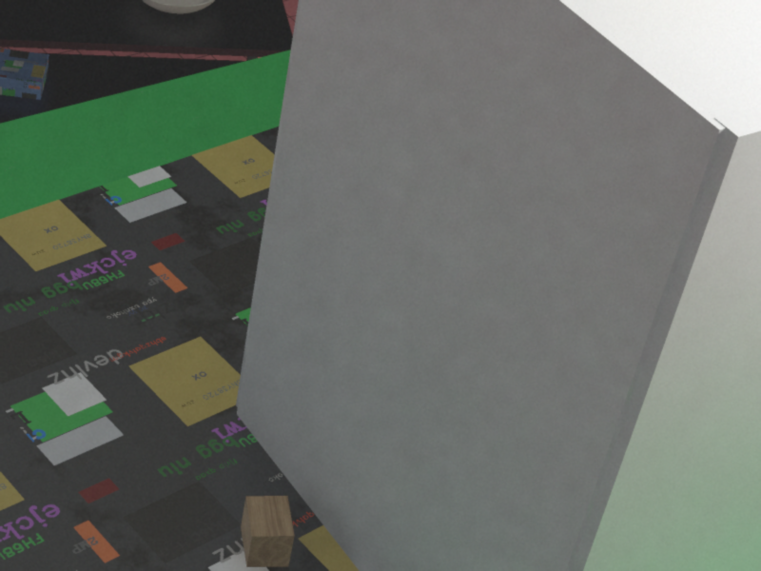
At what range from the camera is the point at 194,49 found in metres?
2.135

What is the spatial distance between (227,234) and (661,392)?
1.754ft

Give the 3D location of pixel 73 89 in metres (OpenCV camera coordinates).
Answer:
(-0.422, -0.269, 2.346)

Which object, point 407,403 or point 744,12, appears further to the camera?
point 407,403

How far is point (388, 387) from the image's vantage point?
0.921 metres

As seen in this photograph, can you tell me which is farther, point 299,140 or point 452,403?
point 299,140

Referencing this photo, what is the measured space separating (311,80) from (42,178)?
15.59 inches

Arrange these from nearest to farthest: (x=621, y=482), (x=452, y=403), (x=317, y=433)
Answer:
(x=621, y=482)
(x=452, y=403)
(x=317, y=433)

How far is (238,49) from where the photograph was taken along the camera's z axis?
2148 millimetres

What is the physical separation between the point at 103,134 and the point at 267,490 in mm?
382

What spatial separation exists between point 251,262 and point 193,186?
0.311 feet

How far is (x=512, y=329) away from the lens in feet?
2.667

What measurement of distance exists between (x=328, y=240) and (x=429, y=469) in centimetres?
13.7

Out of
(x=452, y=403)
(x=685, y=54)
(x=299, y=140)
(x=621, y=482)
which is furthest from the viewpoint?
(x=299, y=140)

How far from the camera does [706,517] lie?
2.826 feet

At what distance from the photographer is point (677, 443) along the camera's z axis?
2.603 feet

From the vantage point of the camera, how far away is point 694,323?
73.3 centimetres

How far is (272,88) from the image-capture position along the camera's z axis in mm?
1388

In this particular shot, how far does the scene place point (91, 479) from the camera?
40.19 inches

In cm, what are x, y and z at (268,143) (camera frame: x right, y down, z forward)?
(-8.7, -11.1, 132.5)

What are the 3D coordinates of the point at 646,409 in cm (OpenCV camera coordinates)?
(11.8, 5.5, 75.6)

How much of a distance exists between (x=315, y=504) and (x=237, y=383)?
4.68 inches

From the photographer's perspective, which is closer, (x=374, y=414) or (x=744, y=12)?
(x=744, y=12)
